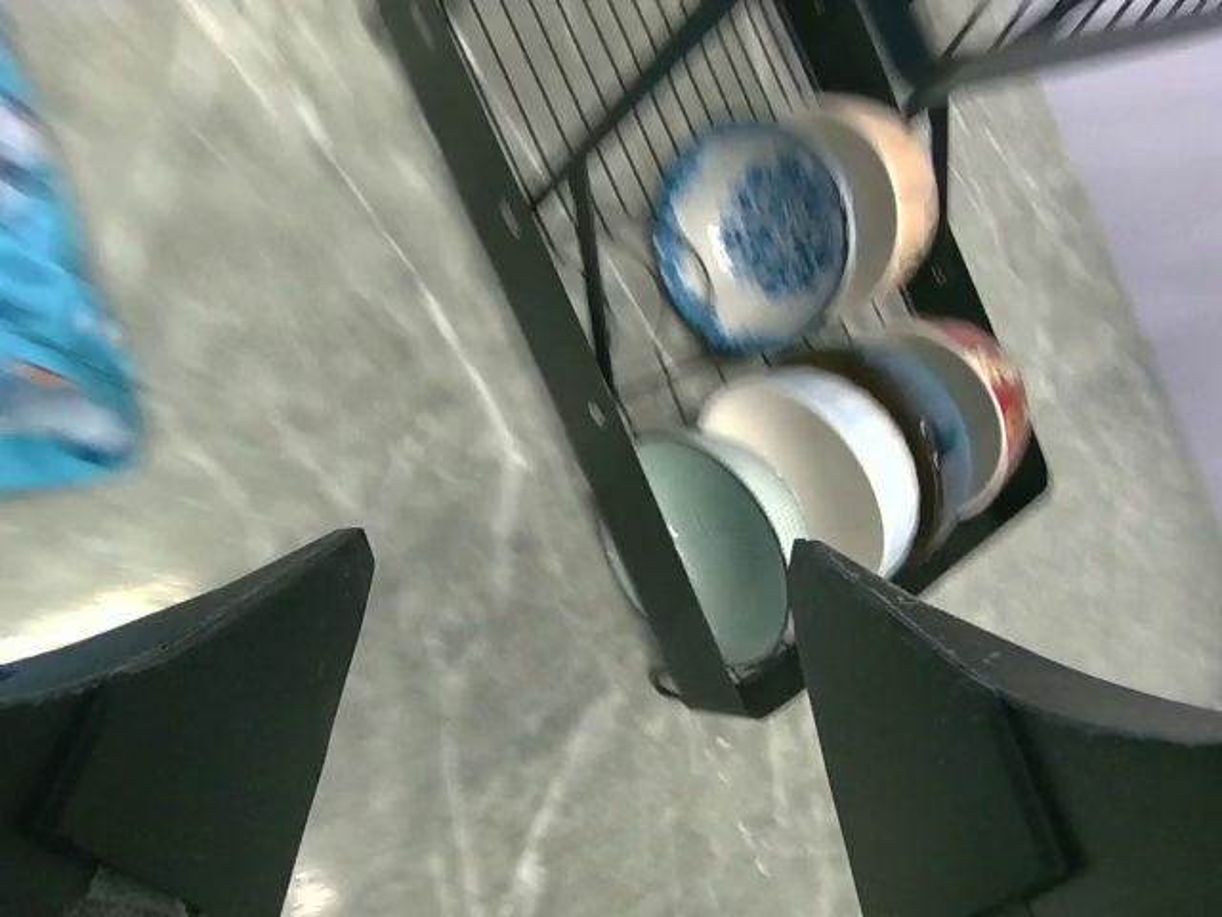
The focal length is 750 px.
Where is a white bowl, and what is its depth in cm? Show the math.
Position in the image: (808, 421)
Edges: (750, 377), (913, 535)
Span in the image = √((913 - 750)² + (535 - 377)²) = 227 px
Physical span ≈ 10.2 cm
Depth = focal length × physical span / span in the image = 750 × 10.2 / 227 = 33.7 cm
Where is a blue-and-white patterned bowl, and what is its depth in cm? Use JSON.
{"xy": [753, 234], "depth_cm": 42.3}
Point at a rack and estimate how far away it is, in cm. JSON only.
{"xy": [558, 104], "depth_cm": 42.5}
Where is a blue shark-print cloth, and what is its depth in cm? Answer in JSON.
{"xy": [69, 419], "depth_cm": 27.9}
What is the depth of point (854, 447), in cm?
31.6
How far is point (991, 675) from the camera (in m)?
0.081
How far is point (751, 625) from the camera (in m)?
0.328
